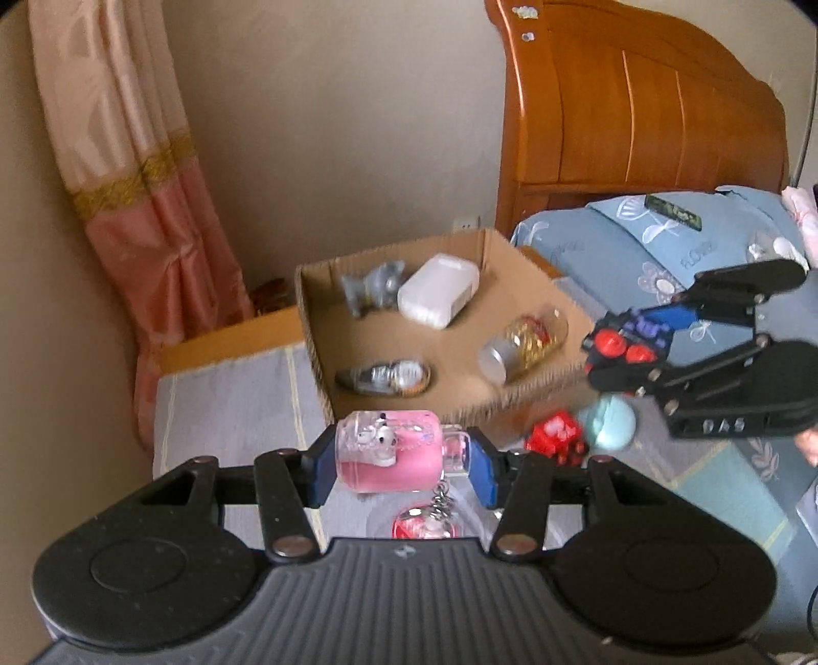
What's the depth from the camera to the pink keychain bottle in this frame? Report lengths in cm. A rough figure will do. approx. 13 centimeters
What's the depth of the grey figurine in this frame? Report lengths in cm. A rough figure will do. approx. 42 centimeters
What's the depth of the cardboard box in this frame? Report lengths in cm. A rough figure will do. approx. 45 centimeters
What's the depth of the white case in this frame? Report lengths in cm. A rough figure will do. approx. 40 centimeters
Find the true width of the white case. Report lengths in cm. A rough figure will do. approx. 6 centimeters
